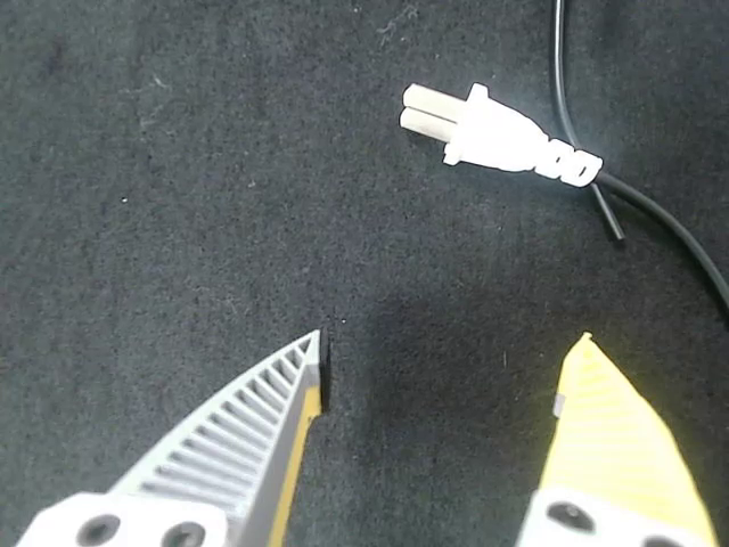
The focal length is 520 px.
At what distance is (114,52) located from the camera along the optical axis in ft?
0.526

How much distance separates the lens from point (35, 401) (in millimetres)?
156

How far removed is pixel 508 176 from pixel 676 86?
5.3cm

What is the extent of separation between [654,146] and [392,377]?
9.9 centimetres

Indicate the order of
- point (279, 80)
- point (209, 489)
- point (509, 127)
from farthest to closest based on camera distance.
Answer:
1. point (279, 80)
2. point (509, 127)
3. point (209, 489)

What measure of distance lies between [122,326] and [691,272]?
0.163 metres

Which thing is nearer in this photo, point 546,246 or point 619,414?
point 619,414

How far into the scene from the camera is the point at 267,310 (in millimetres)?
152

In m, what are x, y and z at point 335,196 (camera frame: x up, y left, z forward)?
(0.021, 0.005, 0.152)

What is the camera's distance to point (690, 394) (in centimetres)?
14.2

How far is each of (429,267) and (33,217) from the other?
4.78 inches

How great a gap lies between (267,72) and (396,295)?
0.077 meters

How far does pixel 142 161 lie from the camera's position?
0.517 ft

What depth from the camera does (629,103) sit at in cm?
14.8

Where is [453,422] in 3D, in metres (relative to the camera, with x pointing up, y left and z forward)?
(-0.044, -0.029, 0.146)

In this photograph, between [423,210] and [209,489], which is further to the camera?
[423,210]

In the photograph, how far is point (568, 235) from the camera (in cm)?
14.7

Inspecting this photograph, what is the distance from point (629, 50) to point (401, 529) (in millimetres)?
150

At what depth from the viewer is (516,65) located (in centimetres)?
15.1

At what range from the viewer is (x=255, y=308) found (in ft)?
0.499

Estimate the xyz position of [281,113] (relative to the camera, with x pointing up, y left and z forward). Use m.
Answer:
(0.046, 0.021, 0.155)

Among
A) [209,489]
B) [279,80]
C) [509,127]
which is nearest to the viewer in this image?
[209,489]
